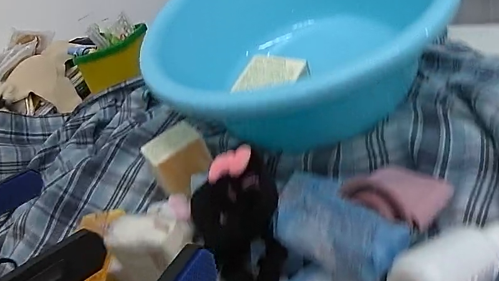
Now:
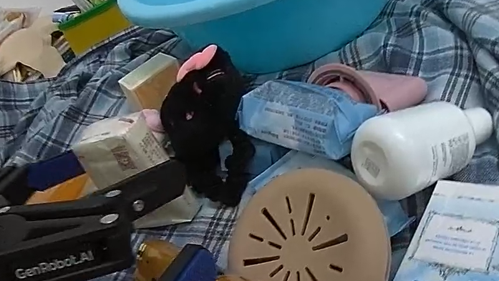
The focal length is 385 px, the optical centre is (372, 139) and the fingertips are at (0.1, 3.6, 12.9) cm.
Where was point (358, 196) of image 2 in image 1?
out of view
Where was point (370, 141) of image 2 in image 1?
[406, 278]
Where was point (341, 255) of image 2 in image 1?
out of view
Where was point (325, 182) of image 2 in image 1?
out of view
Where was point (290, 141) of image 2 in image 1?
[328, 260]
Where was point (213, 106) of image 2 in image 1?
[247, 212]
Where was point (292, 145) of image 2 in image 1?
[329, 264]
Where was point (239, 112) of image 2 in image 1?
[274, 220]
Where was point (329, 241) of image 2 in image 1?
out of view
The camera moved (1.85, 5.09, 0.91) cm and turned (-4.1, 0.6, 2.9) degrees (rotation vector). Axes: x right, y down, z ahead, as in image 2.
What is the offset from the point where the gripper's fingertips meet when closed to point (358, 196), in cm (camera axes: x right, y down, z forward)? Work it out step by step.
Match in image 1: out of view, so can't triangulate
Depth ≈ 16.0 cm
Right of the camera = (x - centre x) * depth / focal length = (358 - 372) * 16.0 / 385 = -0.6 cm
Down from the camera = (y - centre y) * depth / focal length = (196 - 139) * 16.0 / 385 = 2.4 cm
From the fingertips = (right, down, depth) - fingertips = (-0.6, 2.4, 16.0) - (0.1, 3.6, 12.9) = (-0.7, -1.2, 3.1) cm
Is that point where the fingertips would close? no
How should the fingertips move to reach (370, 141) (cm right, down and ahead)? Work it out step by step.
Match in image 1: (406, 278)
Lens distortion: small
Corrected for the turn = (406, 278) rotated by (4.1, -0.6, -2.9) degrees = (407, 246)
Shift in y = 246 - 141 = 105 px
Pixels from centre = 246 - 139 = 107 px
Depth = (focal length * move down - pixels from centre * move ahead) / shift = (385 * 5.09 - 107 * 0.91) / 105 = (1959.65 - 97.37) / 105 = 1862.28 / 105 = 17.7 cm
Right of the camera = (x - centre x) * depth / focal length = (370 - 372) * 17.7 / 385 = -0.1 cm
Down from the camera = (y - centre y) * depth / focal length = (141 - 139) * 17.7 / 385 = 0.1 cm
From the fingertips = (right, down, depth) - fingertips = (-0.1, 0.1, 17.7) - (0.1, 3.6, 12.9) = (-0.2, -3.5, 4.8) cm
Is that point where the fingertips would close? no
